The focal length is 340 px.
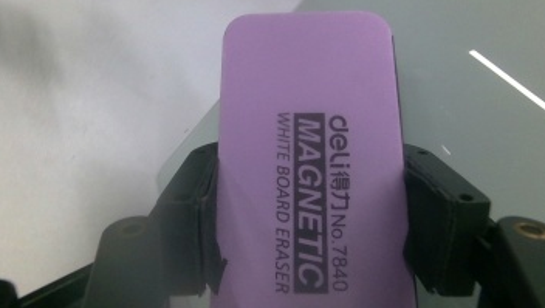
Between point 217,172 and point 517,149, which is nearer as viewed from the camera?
point 217,172

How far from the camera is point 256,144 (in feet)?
0.27

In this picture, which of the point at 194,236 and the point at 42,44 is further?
the point at 42,44

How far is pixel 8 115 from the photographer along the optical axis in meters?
0.20

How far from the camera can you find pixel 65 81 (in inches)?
9.36

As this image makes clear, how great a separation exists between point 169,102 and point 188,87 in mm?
27

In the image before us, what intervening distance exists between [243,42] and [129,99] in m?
0.19

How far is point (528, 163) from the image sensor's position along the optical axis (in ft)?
0.35

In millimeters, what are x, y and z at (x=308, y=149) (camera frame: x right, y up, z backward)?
(9, 1, -80)

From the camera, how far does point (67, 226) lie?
174 millimetres

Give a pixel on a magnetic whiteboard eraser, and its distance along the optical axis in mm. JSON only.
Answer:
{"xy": [308, 186], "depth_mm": 78}

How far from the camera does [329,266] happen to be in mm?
74

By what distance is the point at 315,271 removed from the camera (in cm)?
7.4

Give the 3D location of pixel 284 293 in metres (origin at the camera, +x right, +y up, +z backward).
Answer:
(0.003, -0.030, -0.073)

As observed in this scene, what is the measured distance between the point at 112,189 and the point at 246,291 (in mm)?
150

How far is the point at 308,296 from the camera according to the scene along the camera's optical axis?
73 mm

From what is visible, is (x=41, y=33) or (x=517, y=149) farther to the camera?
(x=41, y=33)

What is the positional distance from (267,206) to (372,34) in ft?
0.17
